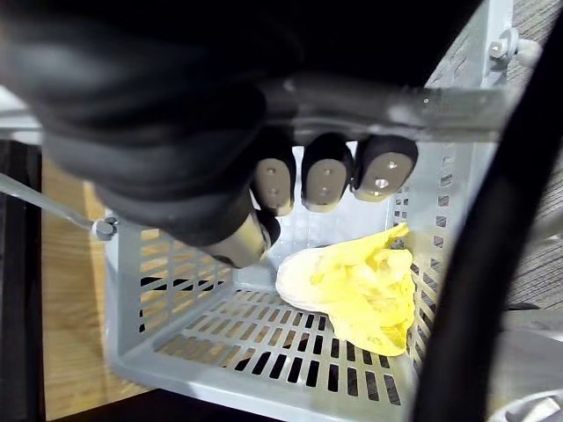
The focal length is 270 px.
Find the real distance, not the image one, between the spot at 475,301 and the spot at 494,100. Around 6.1 cm, point to point.
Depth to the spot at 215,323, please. 30.1 cm, roughly.
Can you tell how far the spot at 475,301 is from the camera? 8.6 cm from the camera.
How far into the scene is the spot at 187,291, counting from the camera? About 30.5 cm from the camera.
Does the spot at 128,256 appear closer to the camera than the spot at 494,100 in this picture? No.
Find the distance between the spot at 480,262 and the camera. Roughly 8.0 cm from the viewpoint.
